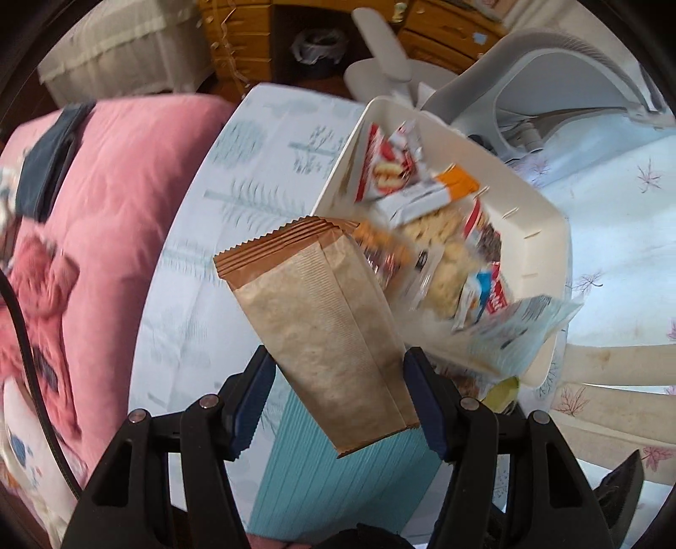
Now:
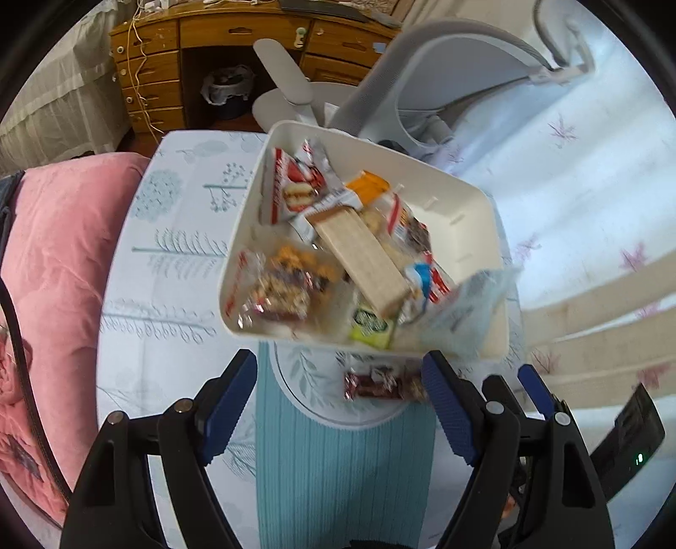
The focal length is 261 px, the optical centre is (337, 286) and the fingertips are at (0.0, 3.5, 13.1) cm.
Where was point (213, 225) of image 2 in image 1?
[294, 185]
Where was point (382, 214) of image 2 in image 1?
[462, 215]
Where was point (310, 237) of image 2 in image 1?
[395, 221]
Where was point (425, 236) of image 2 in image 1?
[497, 245]
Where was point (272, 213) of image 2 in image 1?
[359, 188]
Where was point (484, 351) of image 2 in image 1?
[526, 376]
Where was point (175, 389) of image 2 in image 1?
[220, 336]
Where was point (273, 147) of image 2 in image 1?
[369, 122]
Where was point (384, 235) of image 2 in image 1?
[459, 236]
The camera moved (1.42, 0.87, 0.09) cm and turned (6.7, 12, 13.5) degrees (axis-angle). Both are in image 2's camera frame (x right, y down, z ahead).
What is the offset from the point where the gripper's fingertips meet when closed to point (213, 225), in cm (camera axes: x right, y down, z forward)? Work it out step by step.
Match in image 1: (294, 185)
Lens distortion: too large to triangulate
Depth by eye ≈ 28.7 cm
Right of the camera ≈ -15.0 cm
Down from the camera ≈ -7.5 cm
Offset = (right, down, depth) − fingertips = (-15.0, -7.5, 28.7) − (0.0, 3.5, 13.1) = (-15.0, -11.0, 15.6) cm
Between the fingers? no
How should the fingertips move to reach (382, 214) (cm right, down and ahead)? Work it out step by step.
Match in image 1: (462, 215)
Lens distortion: too large to triangulate
Depth by eye ≈ 29.9 cm
Right of the camera ≈ 5.4 cm
Down from the camera ≈ -8.5 cm
Offset = (right, down, depth) − fingertips = (5.4, -8.5, 29.9) − (0.0, 3.5, 13.1) = (5.4, -12.0, 16.8) cm
Between the fingers? no
